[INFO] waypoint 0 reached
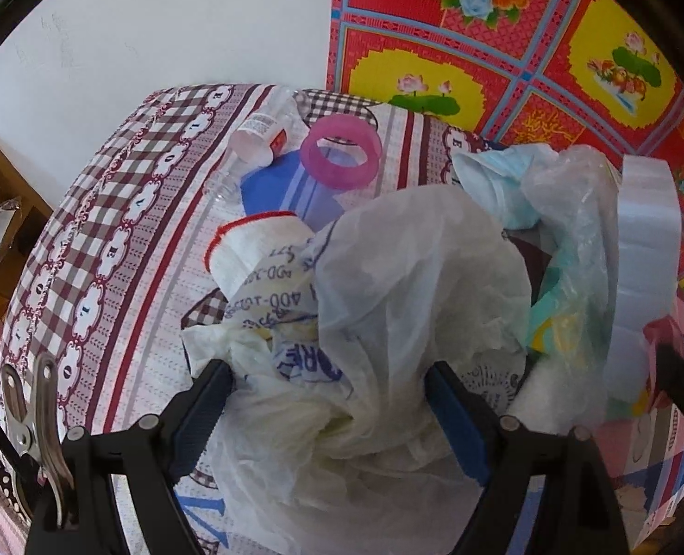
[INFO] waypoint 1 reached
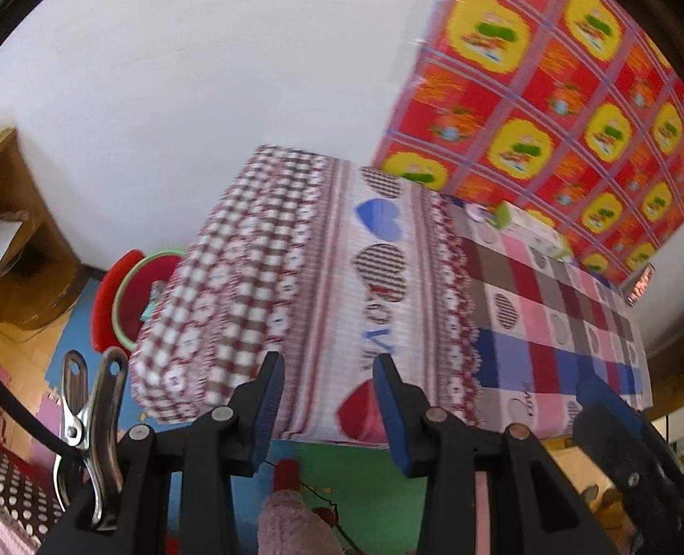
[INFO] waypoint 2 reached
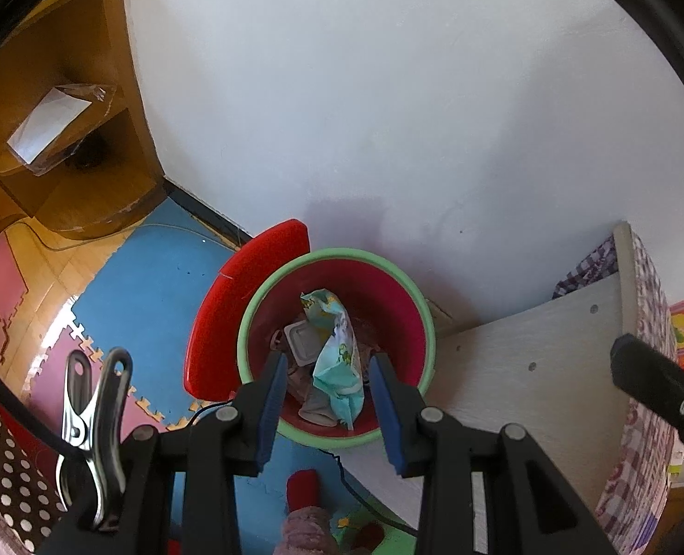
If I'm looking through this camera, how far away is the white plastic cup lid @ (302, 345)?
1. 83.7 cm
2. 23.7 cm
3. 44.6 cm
3
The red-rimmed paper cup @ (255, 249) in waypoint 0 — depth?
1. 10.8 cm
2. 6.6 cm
1
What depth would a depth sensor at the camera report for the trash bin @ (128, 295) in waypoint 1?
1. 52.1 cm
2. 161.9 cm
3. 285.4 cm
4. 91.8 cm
1
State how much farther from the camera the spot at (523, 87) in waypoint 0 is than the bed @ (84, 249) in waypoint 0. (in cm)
2.1 cm
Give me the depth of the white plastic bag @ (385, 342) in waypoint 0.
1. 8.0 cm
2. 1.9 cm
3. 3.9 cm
1
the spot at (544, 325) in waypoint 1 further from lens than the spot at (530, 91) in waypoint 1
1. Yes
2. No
1
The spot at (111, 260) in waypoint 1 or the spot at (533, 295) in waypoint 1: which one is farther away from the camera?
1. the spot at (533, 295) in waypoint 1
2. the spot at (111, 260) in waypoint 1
2
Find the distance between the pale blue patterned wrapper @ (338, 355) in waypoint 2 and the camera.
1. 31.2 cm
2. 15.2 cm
1
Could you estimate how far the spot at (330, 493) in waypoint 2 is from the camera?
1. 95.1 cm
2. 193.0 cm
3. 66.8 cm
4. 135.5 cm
3
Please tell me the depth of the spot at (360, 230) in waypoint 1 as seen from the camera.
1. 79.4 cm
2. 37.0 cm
2
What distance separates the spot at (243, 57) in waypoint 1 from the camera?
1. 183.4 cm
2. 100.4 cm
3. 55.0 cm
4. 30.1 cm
4
